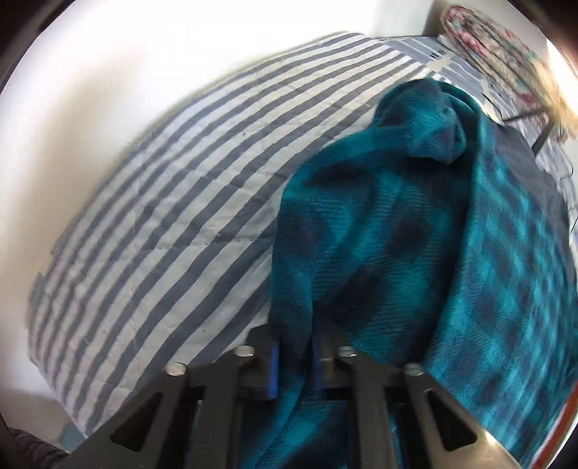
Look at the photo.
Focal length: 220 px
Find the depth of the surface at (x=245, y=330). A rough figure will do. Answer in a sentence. The distance between the lens and the surface at (x=245, y=330) is 0.14 meters.
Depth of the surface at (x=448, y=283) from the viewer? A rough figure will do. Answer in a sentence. The distance from the camera to the surface at (x=448, y=283) is 0.13 meters.
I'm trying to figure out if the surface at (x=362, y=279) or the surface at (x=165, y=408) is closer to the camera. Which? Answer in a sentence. Out of the surface at (x=362, y=279) and the surface at (x=165, y=408), closest to the camera is the surface at (x=165, y=408).
